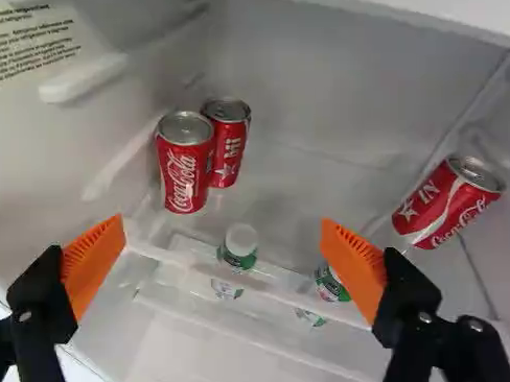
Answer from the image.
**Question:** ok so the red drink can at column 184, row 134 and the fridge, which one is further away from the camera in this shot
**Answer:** the red drink can

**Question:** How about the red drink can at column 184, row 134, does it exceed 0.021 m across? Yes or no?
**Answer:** yes

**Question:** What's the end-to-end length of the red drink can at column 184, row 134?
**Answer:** 0.112 m

